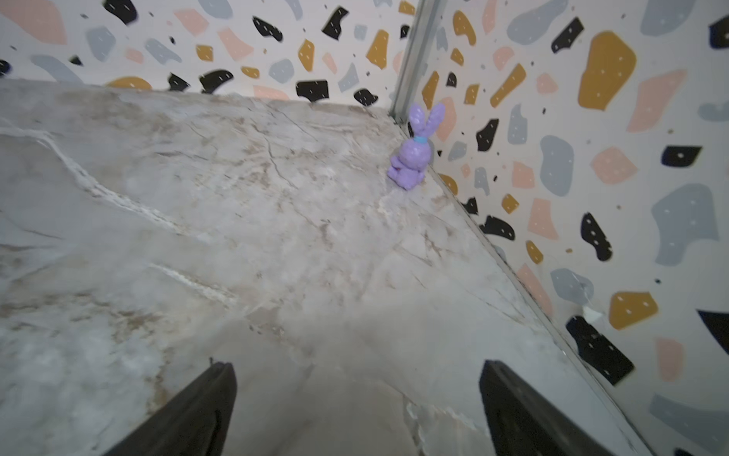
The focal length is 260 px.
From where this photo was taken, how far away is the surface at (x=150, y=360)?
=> ~15.0 centimetres
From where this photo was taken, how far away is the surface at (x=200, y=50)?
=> ~34.9 centimetres
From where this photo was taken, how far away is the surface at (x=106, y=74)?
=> ~33.3 centimetres
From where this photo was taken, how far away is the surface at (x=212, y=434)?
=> ~8.3 centimetres
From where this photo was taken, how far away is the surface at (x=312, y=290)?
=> ~20.3 centimetres
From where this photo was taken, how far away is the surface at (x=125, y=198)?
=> ~21.9 centimetres
